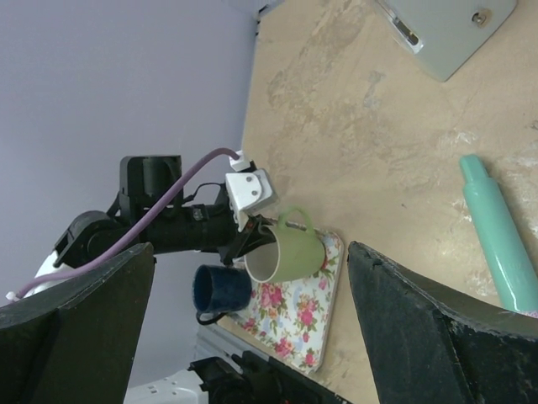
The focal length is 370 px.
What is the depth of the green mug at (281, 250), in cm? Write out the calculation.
Real span: about 11.4 cm
Endpoints: (245, 268), (315, 234)
Span in pixels = sqrt((315 - 245)^2 + (268 - 234)^2) = 78 px
Distance from the camera = focal length * real span / span in pixels = 370 * 11.4 / 78 = 54.1 cm
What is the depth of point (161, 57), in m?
0.782
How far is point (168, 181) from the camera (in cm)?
42.4
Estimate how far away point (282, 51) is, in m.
0.745
